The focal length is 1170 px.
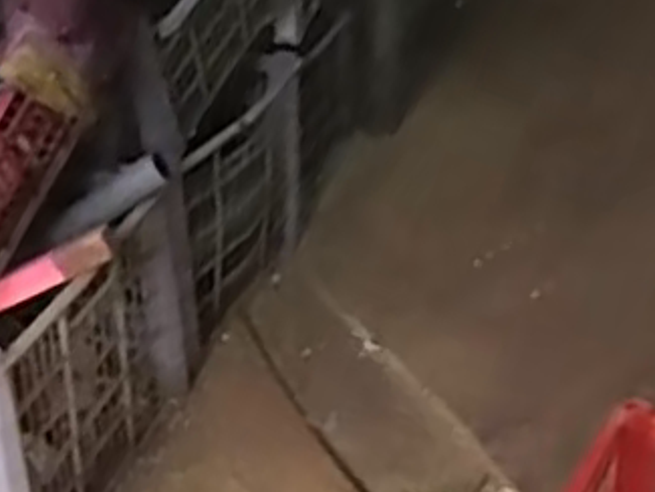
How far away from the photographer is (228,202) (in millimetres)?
1188

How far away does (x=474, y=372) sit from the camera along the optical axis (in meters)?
1.418

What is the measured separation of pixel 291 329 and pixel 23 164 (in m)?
0.431

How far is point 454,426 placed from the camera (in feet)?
3.655

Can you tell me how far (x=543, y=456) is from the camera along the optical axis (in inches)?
43.18

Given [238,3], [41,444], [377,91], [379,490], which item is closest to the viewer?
[41,444]

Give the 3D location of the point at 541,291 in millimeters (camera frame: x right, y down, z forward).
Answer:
(234, 49, 1319)

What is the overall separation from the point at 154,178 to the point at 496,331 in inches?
21.65

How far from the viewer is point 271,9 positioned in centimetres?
123.2

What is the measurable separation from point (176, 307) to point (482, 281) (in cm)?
39.7

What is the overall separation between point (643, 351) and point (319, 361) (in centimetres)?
39.7

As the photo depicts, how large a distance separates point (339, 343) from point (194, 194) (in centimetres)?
22.6

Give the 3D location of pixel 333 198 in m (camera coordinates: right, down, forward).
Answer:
(0.007, -0.065, 1.586)

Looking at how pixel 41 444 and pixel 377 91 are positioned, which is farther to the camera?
pixel 377 91

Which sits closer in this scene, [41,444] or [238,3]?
[41,444]

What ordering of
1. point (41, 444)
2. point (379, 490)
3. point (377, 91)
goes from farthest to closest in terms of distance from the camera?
1. point (377, 91)
2. point (379, 490)
3. point (41, 444)

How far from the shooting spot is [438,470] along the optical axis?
3.580 ft

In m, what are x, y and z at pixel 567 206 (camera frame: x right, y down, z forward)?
(0.329, -0.056, 1.647)

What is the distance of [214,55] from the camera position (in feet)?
3.958

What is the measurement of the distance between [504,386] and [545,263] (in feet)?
0.580

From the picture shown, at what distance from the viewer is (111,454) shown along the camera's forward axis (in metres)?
1.065

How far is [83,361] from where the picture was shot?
106.6cm

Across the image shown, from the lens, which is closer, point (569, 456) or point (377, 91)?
point (569, 456)
